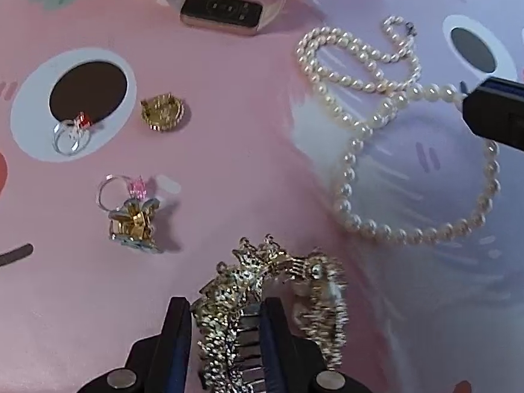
Operator: Camera's view: is leftward or rightward the way to push the comb @ (226, 328) so it ends up touching the charm @ (133, 215)?
Robot: leftward
Operator: Should the operator aim the camera further right or left to push the charm @ (133, 215) out of the frame sooner?
Robot: right
Operator: Which way should the camera pan to bring the pendant @ (163, 112) to the middle of the frame: right or left?
Robot: left
